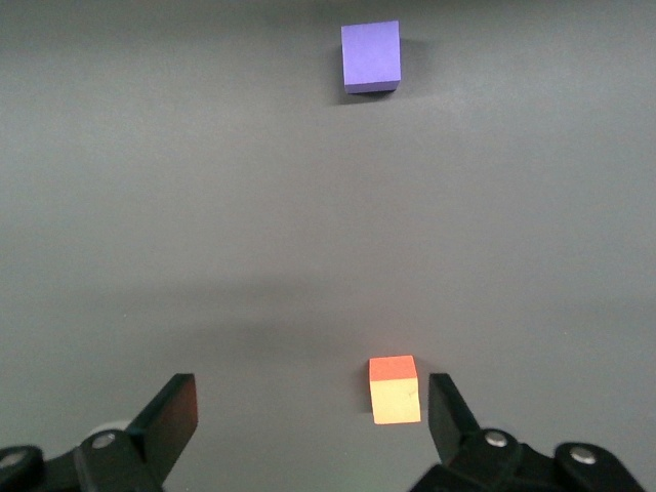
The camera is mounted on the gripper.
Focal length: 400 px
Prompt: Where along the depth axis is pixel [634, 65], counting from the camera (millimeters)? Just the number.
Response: 455

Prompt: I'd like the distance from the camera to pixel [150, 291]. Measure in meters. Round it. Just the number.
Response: 0.57

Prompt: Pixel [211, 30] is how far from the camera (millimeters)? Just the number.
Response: 487

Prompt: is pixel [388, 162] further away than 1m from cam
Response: No.

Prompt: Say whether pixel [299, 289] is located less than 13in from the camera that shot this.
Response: No.

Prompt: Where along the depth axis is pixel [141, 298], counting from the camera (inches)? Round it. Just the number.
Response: 23

